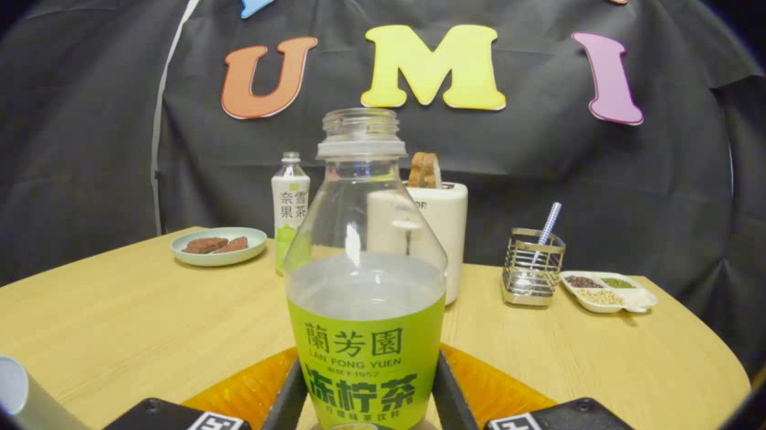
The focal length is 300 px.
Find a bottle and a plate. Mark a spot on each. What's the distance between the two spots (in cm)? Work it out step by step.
Bottle: pixel (368, 259), depth ≈ 9.1 cm
Plate: pixel (225, 232), depth ≈ 64.2 cm
Offset in the image plane ≈ 35.4 cm
Depth offset = 64.2 − 9.1 = 55.1 cm
Straight-line distance = √(offset in the image plane² + depth offset²) = √(35.4² + 55.1²) = 65.5 cm
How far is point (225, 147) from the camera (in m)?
0.727
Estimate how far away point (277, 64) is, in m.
0.650
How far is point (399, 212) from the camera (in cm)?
9.8
